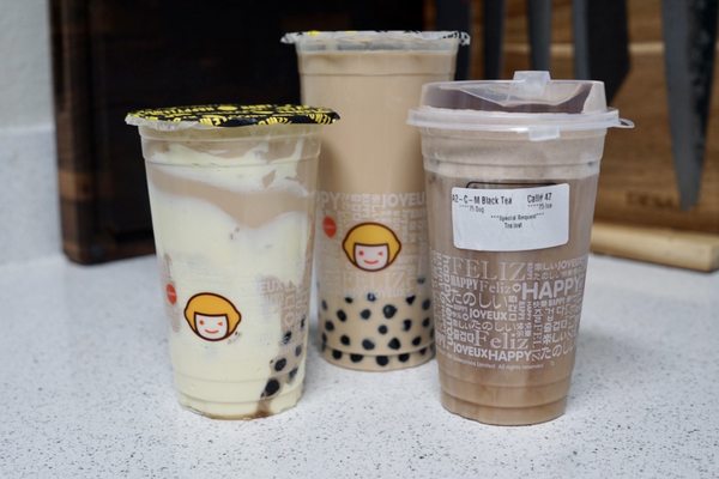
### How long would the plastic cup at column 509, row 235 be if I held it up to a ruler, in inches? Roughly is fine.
6

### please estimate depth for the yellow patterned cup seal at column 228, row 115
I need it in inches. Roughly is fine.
23

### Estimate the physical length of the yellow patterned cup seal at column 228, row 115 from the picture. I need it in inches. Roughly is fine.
4

